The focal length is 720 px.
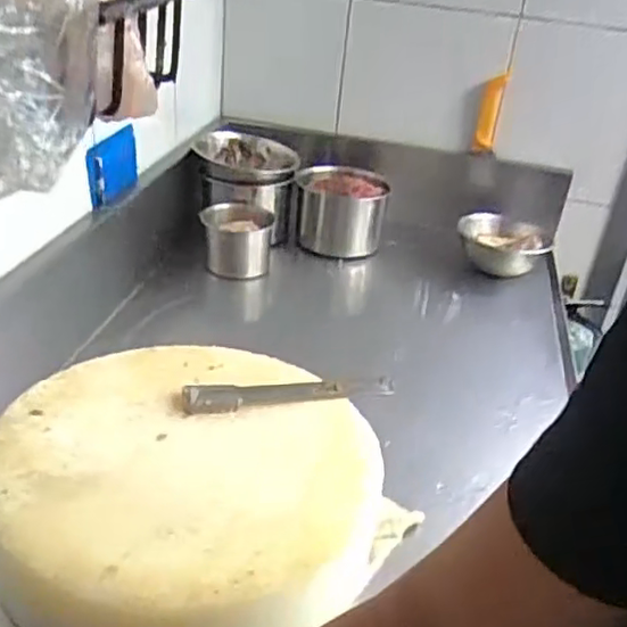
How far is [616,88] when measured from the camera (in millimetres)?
1411

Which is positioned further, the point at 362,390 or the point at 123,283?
the point at 123,283

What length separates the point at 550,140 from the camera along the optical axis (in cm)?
142.6

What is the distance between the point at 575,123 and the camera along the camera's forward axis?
142.4cm

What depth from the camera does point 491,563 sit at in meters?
0.316

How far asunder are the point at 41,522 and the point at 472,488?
46.1 cm

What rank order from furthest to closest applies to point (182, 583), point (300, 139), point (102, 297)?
point (300, 139) > point (102, 297) > point (182, 583)

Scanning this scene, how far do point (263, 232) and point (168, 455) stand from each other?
0.566 m

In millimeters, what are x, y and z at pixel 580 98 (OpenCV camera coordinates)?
(498, -396, 1403)

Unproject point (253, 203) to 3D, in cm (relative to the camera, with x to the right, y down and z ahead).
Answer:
(-10.5, -18.7, 126.9)

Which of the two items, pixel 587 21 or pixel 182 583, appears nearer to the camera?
pixel 182 583

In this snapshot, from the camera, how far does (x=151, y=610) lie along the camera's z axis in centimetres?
51.5

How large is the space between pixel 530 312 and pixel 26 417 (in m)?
0.792

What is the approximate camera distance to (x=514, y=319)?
114.5 cm

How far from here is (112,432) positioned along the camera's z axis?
69.5cm

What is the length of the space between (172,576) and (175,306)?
68.2cm

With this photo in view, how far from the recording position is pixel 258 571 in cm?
54.4

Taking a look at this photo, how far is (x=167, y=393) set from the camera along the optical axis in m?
0.757

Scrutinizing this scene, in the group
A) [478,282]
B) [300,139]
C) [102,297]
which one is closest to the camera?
[102,297]

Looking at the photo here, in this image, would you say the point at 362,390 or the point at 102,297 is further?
the point at 102,297

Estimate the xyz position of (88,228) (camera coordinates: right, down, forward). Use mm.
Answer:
(-315, -117, 1021)

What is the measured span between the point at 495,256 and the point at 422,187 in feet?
0.809

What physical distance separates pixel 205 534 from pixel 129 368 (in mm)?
252
